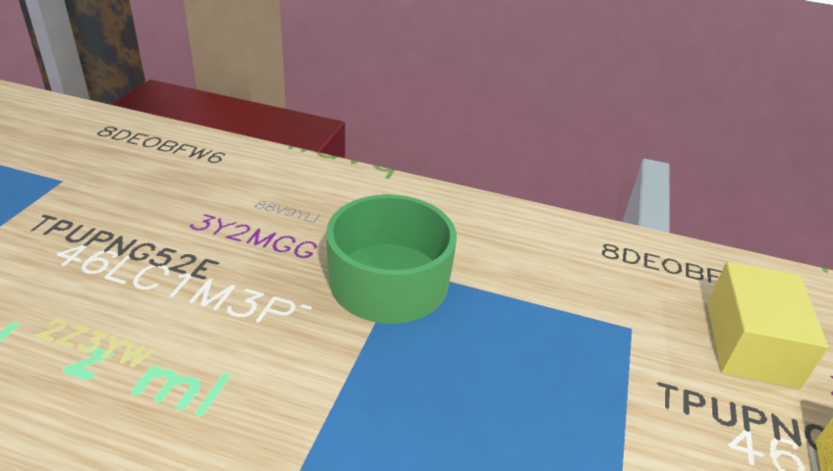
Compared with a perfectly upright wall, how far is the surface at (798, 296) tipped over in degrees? 90 degrees.
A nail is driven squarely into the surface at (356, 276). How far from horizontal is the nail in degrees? 1 degree.
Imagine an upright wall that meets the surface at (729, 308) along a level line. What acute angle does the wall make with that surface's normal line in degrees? 90 degrees.
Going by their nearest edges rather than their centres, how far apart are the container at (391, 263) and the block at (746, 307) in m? 0.139 m.
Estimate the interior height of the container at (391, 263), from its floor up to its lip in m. 0.032 m.
